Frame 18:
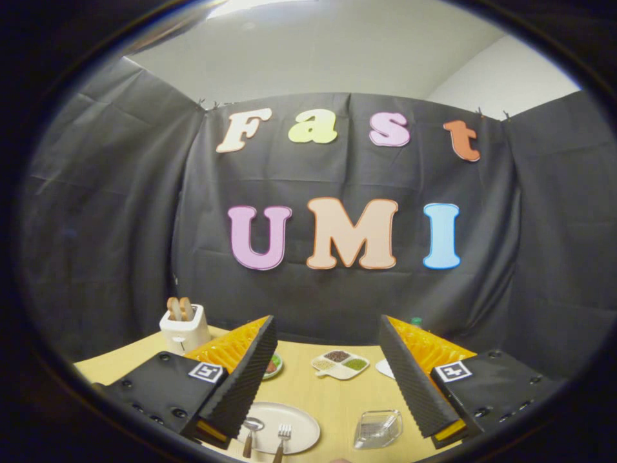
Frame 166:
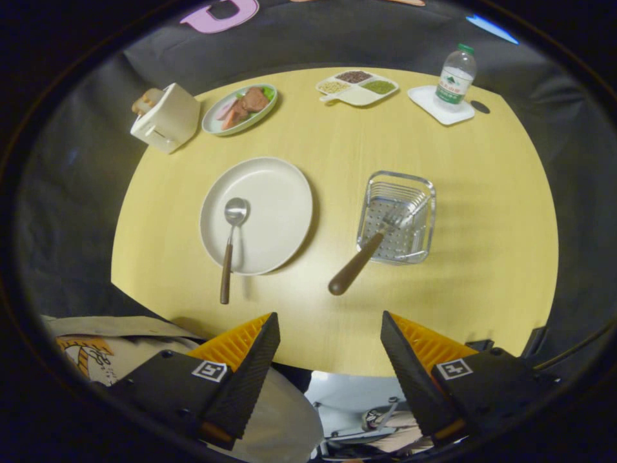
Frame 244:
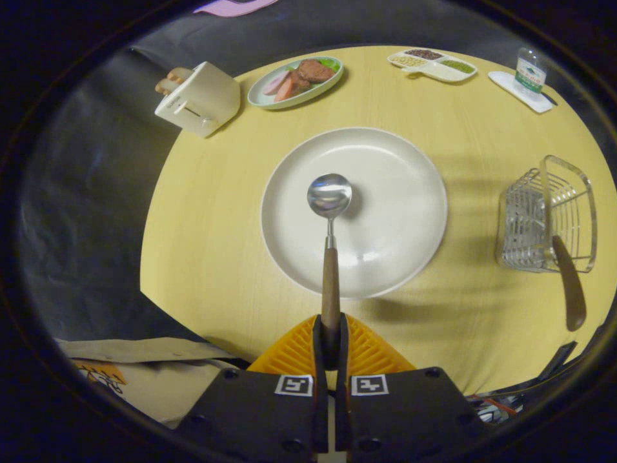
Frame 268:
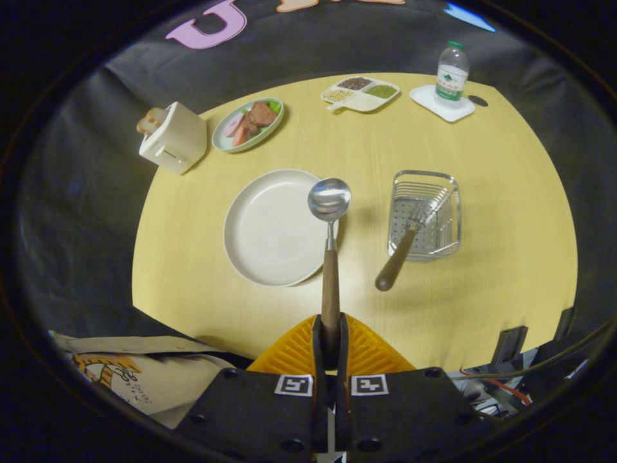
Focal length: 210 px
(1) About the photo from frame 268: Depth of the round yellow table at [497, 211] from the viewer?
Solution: Close to 9.5 inches.
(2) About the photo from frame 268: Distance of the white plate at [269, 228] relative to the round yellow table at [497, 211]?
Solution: Around 15.4 inches.
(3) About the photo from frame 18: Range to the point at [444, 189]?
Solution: Maybe 29.9 inches.
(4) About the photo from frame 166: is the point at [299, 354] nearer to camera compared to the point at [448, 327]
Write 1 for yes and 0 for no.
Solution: 0
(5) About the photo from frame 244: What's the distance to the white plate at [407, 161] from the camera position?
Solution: Looks like 8.2 inches.
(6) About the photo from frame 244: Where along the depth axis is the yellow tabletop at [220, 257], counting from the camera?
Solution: 12.6 inches.
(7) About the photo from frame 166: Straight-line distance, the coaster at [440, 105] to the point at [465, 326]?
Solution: ~19.4 inches
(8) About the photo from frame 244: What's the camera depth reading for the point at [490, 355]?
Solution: Somewhere near 5.2 inches.
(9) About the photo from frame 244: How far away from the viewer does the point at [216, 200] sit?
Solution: It's 13.8 inches away.
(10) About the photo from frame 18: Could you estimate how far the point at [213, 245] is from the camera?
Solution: Approximately 37.1 inches.
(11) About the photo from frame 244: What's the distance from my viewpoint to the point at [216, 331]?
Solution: The depth is 12.0 inches.
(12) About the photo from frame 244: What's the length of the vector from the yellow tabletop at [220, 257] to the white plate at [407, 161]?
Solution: Roughly 12.2 inches in a straight line.
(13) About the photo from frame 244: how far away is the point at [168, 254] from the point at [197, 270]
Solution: 5.4 inches or so.
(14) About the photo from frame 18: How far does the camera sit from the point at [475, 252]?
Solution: The point at [475, 252] sits about 26.1 inches away.
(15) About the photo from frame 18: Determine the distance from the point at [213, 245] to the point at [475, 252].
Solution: I'd say 46.0 inches.
